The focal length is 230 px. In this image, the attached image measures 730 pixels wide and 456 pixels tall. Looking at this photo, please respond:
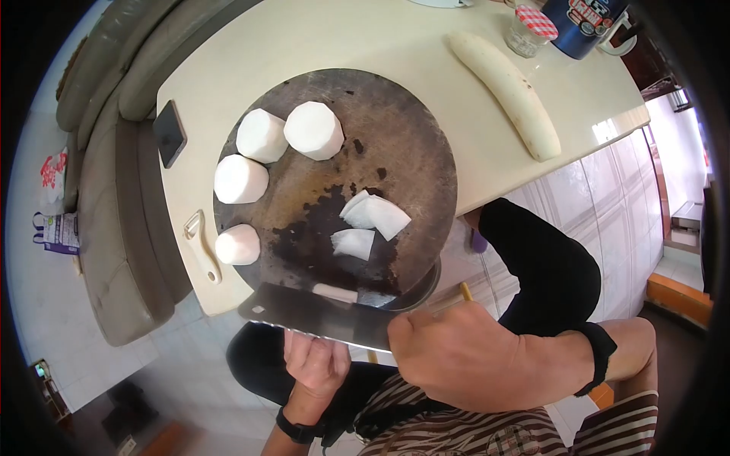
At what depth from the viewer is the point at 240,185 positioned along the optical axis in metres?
0.222

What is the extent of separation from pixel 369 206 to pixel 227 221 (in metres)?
0.194

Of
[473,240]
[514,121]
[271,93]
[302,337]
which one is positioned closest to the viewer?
[302,337]

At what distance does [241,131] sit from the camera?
0.725 feet

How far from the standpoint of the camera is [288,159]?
0.256 meters

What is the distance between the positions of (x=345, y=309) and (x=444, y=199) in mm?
154

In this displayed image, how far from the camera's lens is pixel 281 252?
27.0 cm

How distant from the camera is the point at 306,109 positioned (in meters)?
0.207

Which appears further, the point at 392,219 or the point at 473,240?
the point at 473,240

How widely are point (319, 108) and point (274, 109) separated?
3.59 inches

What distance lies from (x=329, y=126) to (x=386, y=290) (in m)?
0.182

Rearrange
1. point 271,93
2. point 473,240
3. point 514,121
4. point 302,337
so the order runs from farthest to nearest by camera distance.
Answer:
point 473,240 → point 271,93 → point 514,121 → point 302,337

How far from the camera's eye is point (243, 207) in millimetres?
270

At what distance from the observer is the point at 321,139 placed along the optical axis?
0.679ft

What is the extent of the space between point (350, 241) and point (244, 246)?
0.409 feet

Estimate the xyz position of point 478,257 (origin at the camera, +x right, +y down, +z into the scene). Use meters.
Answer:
(0.393, 0.060, 0.729)

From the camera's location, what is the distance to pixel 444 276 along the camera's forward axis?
2.462ft

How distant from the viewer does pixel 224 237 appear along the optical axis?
23.3 cm

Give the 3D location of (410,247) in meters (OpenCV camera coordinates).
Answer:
(0.051, 0.008, 0.247)

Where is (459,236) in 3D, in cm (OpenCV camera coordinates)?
(31.2, -1.4, 71.9)

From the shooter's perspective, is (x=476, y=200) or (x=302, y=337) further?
(x=476, y=200)

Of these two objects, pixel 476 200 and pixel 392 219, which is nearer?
pixel 392 219

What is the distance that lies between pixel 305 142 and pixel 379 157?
81 millimetres
